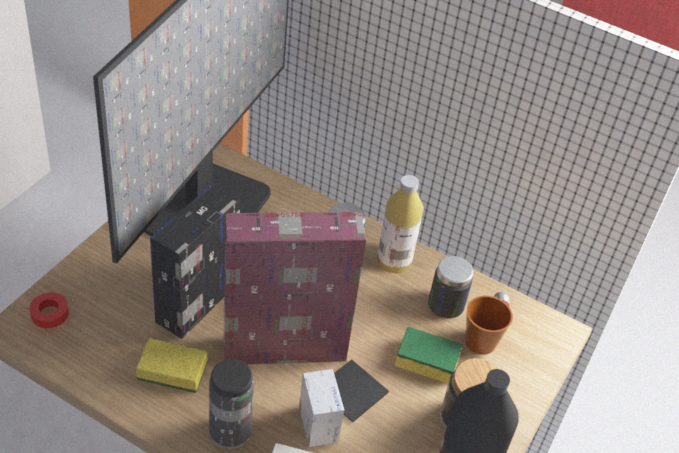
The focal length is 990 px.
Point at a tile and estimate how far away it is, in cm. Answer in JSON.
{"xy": [357, 390], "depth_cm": 159.9}
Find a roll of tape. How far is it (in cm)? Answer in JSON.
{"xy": [51, 318], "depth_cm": 162.5}
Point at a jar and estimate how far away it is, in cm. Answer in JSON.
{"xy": [230, 403], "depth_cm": 141.5}
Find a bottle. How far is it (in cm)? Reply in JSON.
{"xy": [400, 227], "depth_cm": 170.4}
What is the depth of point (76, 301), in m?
1.677
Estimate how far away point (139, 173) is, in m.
1.516
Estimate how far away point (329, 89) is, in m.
1.978
